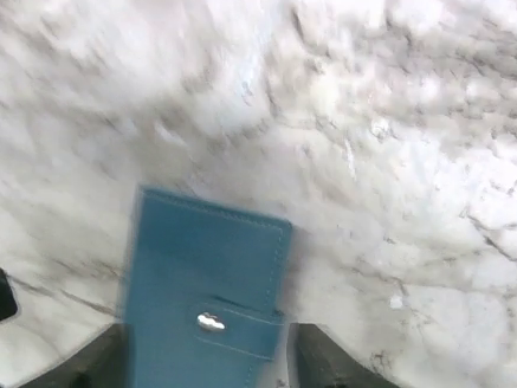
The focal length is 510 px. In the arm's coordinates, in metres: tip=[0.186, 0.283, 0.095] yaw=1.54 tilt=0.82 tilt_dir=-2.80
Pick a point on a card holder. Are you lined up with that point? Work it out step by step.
Card holder: at (208, 256)
Going straight down, the gripper lands at: (282, 291)
Error right in the image ≈ -0.032 m
Error up in the image ≈ 0.014 m
Image right, in the arm's axes = (cos(yaw), sin(yaw)) = (cos(1.54), sin(1.54)) = (0.031, 1.000)
Image up, in the arm's axes = (-sin(yaw), cos(yaw)) = (-1.000, 0.031)
Move = error right × image right + error up × image up = -0.032 × (0.031, 1.000) + 0.014 × (-1.000, 0.031) = (-0.015, -0.032) m
Target = tip + move = (0.186, 0.283) + (-0.015, -0.032) = (0.171, 0.251) m
Length of the move = √((-0.015)² + (-0.032)²) = 0.035 m
Lined up (within 0.02 m)? 0.035 ≥ 0.02, so no
